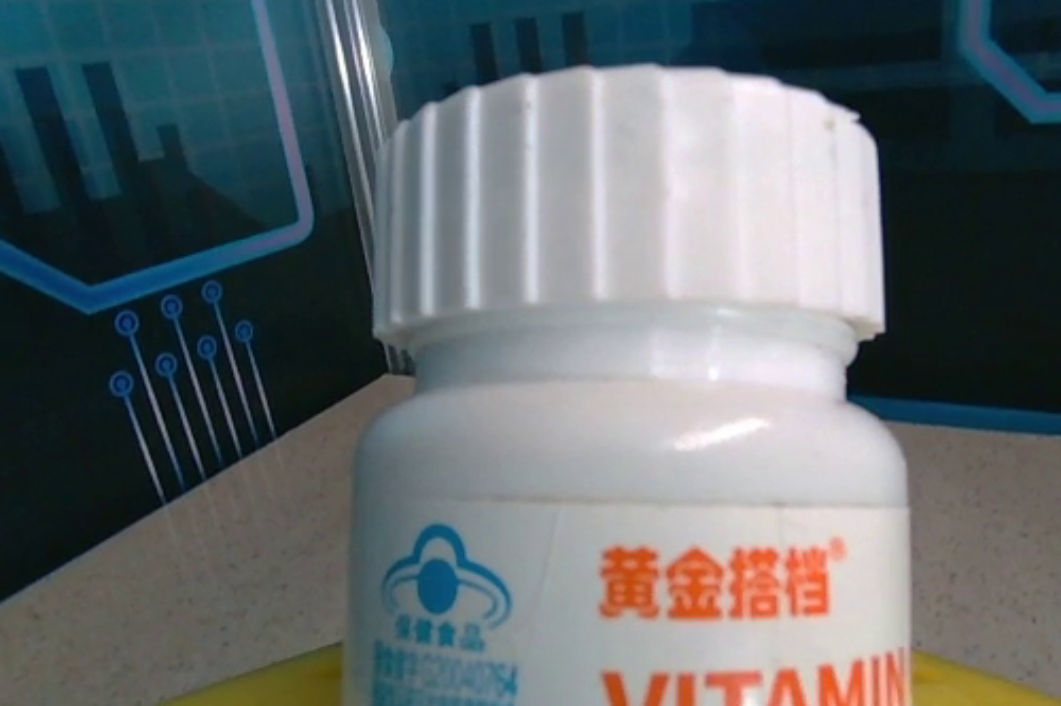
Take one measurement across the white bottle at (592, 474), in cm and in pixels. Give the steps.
Physical size ≈ 3.7 cm
Edge pixels: (357, 474), (905, 474)
Size in pixels = 905 - 357 = 548 px
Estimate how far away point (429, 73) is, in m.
0.718
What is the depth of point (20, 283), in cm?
51.5
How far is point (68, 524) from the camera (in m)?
0.553
